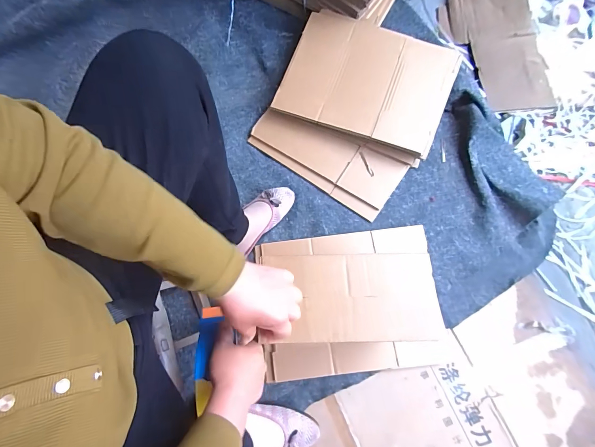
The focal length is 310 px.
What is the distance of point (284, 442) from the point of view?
1.937ft

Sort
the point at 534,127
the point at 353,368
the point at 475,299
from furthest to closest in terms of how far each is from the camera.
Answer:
the point at 534,127, the point at 475,299, the point at 353,368

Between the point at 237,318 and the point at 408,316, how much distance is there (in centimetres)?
25.4

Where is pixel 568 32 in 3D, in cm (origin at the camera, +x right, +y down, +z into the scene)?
(76.7, -54.0, 95.2)

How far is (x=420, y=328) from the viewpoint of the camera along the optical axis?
1.493 ft

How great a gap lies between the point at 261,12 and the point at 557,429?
1.275 m

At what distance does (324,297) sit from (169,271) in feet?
0.761

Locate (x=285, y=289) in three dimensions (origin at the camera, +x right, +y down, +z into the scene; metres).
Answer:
(-0.017, 0.089, 0.416)

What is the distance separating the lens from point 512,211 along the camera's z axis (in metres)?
0.785

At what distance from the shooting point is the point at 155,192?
317mm

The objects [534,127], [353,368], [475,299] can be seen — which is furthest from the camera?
[534,127]

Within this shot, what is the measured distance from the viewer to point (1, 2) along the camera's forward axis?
0.906m

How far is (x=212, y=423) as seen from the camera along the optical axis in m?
0.319

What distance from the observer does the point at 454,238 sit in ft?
2.518

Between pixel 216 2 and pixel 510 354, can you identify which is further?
pixel 216 2

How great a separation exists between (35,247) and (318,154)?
66.3cm

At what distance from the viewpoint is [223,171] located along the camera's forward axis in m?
0.478

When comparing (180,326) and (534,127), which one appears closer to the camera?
(180,326)

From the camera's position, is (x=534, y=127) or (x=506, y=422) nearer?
(x=506, y=422)

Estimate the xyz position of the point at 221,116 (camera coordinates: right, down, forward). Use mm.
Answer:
(-207, -287, 841)

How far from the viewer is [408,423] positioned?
2.192ft

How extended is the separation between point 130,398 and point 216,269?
147 mm

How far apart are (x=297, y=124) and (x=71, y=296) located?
0.668 m
